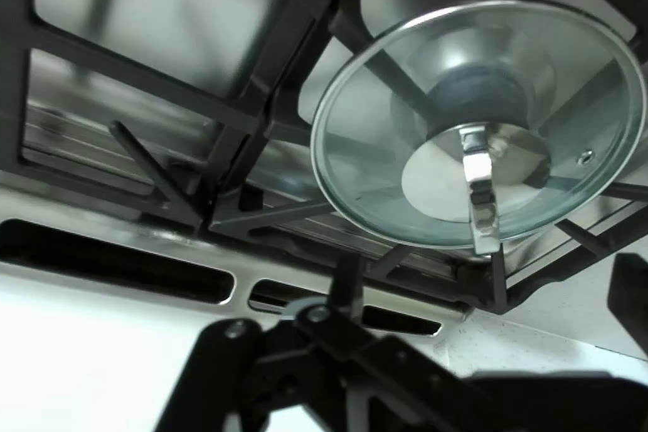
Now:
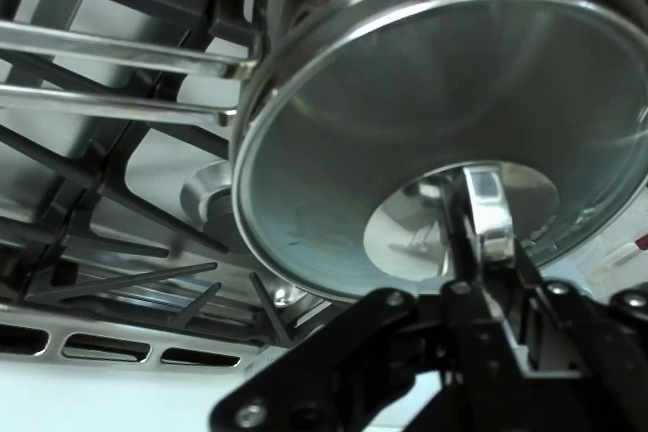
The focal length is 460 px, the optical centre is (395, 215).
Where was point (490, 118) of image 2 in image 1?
out of view
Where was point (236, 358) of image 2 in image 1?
[436, 325]
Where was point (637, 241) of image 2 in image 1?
out of view
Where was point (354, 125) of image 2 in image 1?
out of view
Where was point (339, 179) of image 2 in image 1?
out of view
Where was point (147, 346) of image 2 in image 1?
hidden
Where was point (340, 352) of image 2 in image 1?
on the gripper
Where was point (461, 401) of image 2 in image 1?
on the gripper
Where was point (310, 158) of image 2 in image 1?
out of view
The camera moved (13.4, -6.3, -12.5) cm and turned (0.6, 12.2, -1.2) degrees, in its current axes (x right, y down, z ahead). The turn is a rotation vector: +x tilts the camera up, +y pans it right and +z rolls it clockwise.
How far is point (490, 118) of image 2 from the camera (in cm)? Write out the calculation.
In image 1: out of view, so can't triangulate
Depth ≈ 16.0 cm
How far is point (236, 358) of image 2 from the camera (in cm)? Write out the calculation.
In image 1: (436, 325)
Lens distortion: small
With the camera's turn undone = (436, 325) rotated by (-0.6, -12.2, 1.2) degrees = (335, 330)
Shift in x = 335 − 236 = 99 px
Pixels from centre = 335 − 395 = -60 px
Depth = (focal length × move right − pixels from centre × move ahead) ÷ shift = (460 × 13.4 − (-60) × (-12.5)) ÷ 99 = (6164 − 750) ÷ 99 = 5414 ÷ 99 = 54.7 cm
